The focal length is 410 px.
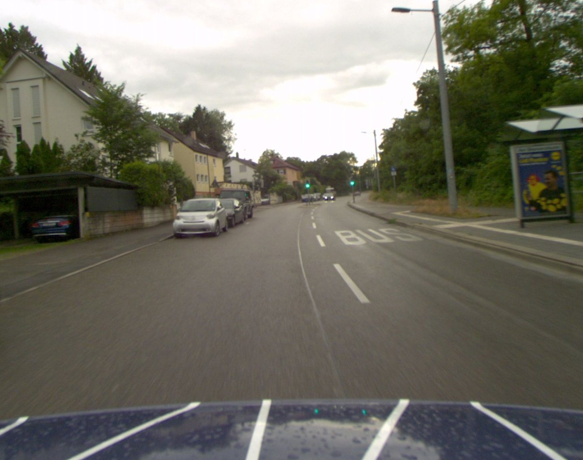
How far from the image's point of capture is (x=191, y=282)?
26.2 feet

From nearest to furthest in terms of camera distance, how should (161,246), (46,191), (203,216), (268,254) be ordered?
1. (268,254)
2. (161,246)
3. (203,216)
4. (46,191)

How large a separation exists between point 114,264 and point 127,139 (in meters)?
15.2

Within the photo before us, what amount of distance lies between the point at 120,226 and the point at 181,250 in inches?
256

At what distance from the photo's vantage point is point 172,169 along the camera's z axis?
2425 centimetres

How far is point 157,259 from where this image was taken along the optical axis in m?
11.0

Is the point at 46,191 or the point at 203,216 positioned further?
the point at 46,191

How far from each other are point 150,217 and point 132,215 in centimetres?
202

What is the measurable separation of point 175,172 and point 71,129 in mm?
10768

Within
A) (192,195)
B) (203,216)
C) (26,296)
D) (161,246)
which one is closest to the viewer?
(26,296)

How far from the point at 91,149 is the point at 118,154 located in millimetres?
1773

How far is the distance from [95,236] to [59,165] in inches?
574

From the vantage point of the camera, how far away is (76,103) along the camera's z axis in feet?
93.1

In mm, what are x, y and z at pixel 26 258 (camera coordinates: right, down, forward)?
(-7795, 854, 11563)

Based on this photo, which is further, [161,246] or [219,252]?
[161,246]

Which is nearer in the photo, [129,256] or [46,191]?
[129,256]

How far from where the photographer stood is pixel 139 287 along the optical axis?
7.73 metres

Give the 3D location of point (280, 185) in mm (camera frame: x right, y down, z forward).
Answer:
(-2094, -7776, 70998)

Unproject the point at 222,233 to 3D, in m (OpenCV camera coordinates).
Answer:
(-2.99, 0.17, 17.20)

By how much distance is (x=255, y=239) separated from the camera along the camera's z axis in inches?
589

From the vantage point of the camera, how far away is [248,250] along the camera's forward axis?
39.9ft

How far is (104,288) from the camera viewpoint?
7748 mm

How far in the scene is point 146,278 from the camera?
339 inches
